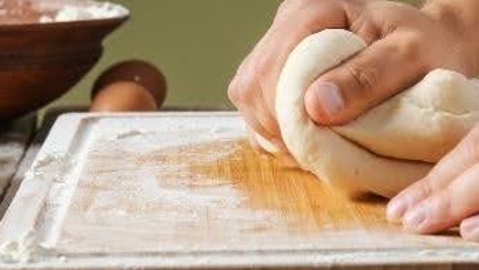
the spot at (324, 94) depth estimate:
89 cm.
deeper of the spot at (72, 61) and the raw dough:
The spot at (72, 61).
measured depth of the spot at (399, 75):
93 cm.
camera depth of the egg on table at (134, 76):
119 cm.
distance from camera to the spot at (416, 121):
90 cm.
